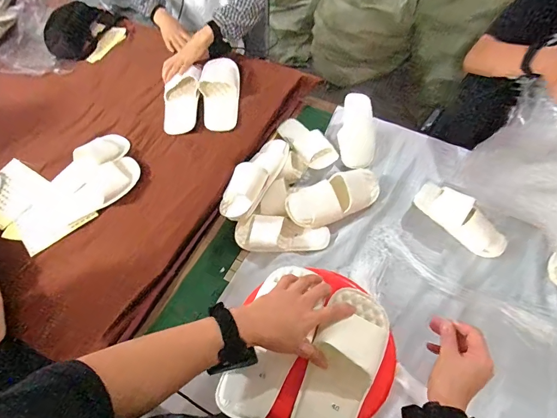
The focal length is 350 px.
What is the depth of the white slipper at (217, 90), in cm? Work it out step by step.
Edges: (219, 58), (219, 132)
True size parallel to the image plane ≈ 21.8 cm
Size in the image = 132 - 58 = 74 px
Distance = focal length * true size / size in the image = 350 * 21.8 / 74 = 103.1 cm
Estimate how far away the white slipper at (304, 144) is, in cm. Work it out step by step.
Edges: (287, 119), (330, 165)
True size parallel to the image plane ≈ 18.9 cm
Size in the image = sqrt((330 - 287)^2 + (165 - 119)^2) = 63 px
Distance = focal length * true size / size in the image = 350 * 18.9 / 63 = 105.0 cm
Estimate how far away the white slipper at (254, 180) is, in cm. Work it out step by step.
Edges: (279, 139), (225, 217)
True size parallel to the image plane ≈ 25.5 cm
Size in the image = sqrt((279 - 225)^2 + (217 - 139)^2) = 95 px
Distance = focal length * true size / size in the image = 350 * 25.5 / 95 = 93.9 cm
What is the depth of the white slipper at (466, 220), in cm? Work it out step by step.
Edges: (422, 185), (503, 252)
True size parallel to the image plane ≈ 26.8 cm
Size in the image = sqrt((503 - 422)^2 + (252 - 185)^2) = 105 px
Distance = focal length * true size / size in the image = 350 * 26.8 / 105 = 89.3 cm
